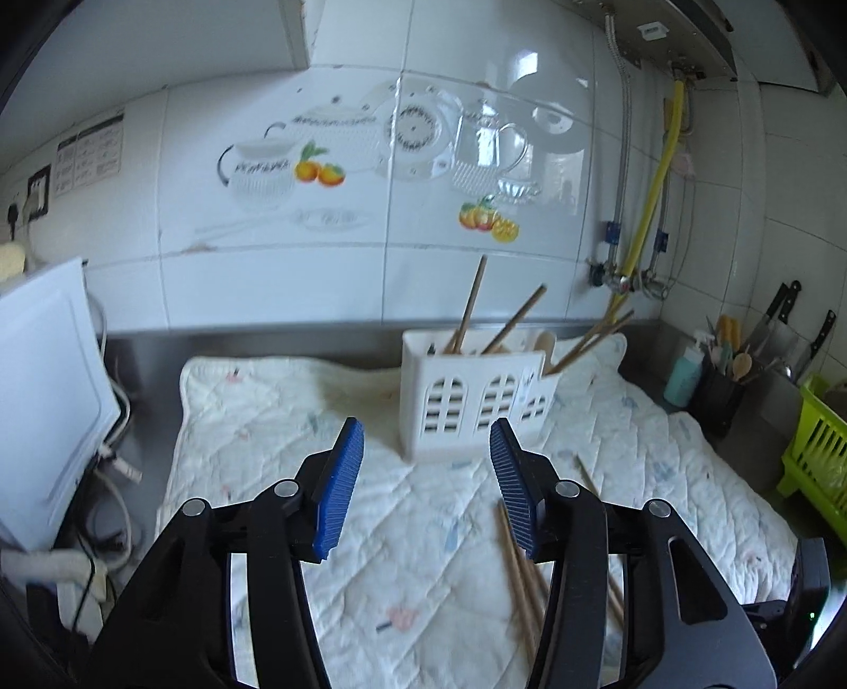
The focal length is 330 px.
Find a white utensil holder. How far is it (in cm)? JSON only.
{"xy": [451, 396], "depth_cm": 33.3}
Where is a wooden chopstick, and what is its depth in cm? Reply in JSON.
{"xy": [457, 341], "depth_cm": 36.7}
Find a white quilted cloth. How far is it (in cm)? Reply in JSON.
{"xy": [410, 601], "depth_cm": 20.6}
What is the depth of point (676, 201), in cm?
52.7
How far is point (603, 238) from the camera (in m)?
0.511
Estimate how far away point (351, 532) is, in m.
0.265
